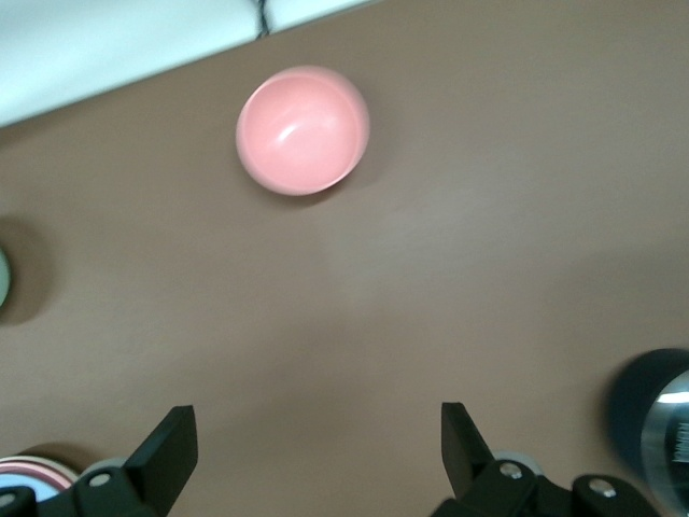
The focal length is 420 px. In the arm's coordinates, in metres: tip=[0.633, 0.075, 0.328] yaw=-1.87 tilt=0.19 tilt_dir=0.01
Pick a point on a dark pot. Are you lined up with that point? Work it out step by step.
Dark pot: pixel (657, 415)
Spot straight below the gripper: (353, 328)
Offset right in the picture ≈ 0.296 m
Offset up in the picture ≈ -0.079 m
Picture right, in the arm's axes = (cos(yaw), sin(yaw)) = (cos(-1.87), sin(-1.87)) = (-0.295, -0.956)
Picture up, in the arm's axes = (-sin(yaw), cos(yaw)) = (0.956, -0.295)
Move = offset right · picture right + offset up · picture up = 0.296 · (-0.295, -0.956) + (-0.079) · (0.956, -0.295) = (-0.163, -0.260) m
New position = tip + move = (0.633, 0.075) + (-0.163, -0.260) = (0.470, -0.185) m
Length of the move = √((-0.163)² + (-0.260)²) = 0.307 m
Lined up (within 0.02 m)? 0.307 ≥ 0.02, so no
